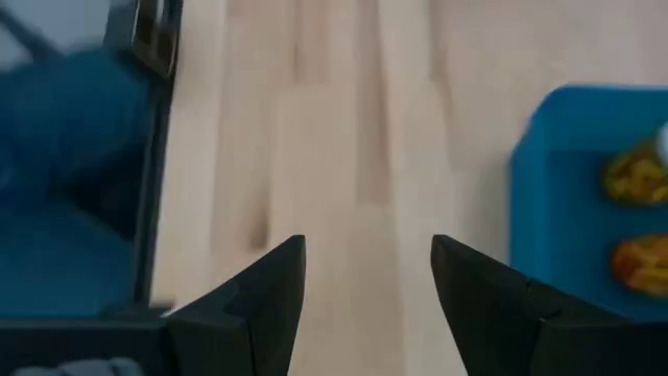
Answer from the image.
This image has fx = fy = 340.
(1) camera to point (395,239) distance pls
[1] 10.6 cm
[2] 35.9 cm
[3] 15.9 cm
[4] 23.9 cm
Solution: 4
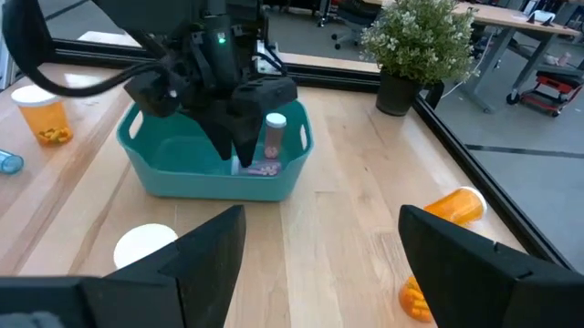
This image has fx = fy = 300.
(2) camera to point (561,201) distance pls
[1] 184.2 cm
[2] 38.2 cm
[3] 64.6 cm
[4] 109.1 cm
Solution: 1
